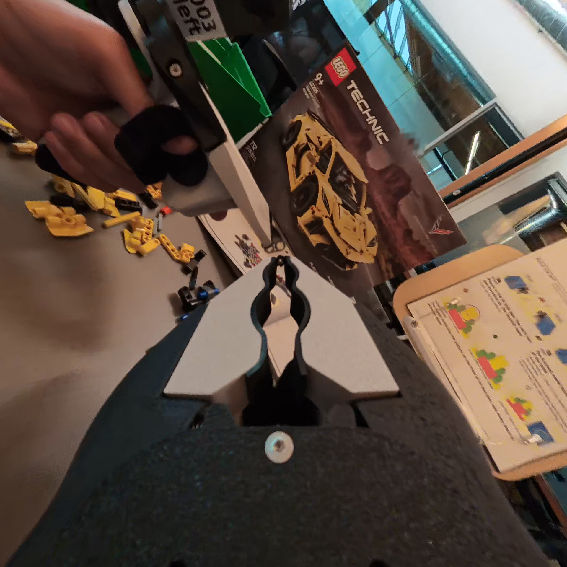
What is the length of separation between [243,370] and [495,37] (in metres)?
4.866

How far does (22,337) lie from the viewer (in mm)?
142

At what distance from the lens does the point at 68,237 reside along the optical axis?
186 millimetres

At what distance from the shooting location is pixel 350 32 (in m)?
3.984

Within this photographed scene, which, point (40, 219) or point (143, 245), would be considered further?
point (143, 245)

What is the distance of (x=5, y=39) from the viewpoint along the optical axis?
124 mm

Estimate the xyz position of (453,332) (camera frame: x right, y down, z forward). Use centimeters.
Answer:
(29.8, 8.5, 41.6)

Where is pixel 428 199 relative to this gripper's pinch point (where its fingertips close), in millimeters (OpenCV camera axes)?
(233, -120, 230)

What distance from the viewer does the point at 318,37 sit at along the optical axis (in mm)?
1197

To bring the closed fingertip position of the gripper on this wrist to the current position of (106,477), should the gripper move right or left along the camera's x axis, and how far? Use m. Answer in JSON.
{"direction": "left", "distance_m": 0.035}

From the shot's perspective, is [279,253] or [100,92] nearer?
[100,92]

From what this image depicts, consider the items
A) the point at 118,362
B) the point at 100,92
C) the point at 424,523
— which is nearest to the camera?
the point at 424,523

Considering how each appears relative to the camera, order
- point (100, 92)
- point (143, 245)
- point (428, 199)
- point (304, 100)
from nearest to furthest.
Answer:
point (100, 92) < point (143, 245) < point (428, 199) < point (304, 100)

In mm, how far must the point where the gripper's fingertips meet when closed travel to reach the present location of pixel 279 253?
289

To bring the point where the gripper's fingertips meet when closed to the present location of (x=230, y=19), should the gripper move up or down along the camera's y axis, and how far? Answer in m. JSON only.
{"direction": "up", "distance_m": 0.166}

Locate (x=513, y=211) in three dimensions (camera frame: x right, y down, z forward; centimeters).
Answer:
(305.6, -96.1, 316.6)

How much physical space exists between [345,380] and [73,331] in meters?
0.187

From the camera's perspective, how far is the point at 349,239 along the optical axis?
0.444 meters

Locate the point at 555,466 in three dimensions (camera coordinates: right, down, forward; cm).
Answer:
(40.8, 27.4, 35.7)

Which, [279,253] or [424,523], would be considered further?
[279,253]

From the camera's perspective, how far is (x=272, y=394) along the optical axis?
249 millimetres

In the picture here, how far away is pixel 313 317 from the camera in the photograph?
89 millimetres

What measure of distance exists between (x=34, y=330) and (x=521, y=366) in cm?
60.3

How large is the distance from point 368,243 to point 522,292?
0.269m

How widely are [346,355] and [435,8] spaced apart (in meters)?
5.251

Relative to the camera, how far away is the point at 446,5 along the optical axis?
3121 mm

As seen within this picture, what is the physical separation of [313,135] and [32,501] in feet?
1.720
